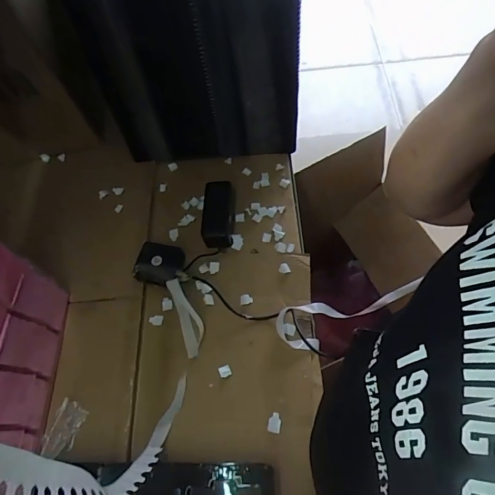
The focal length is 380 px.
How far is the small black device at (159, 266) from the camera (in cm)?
72.2
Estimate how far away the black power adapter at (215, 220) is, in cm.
77.0
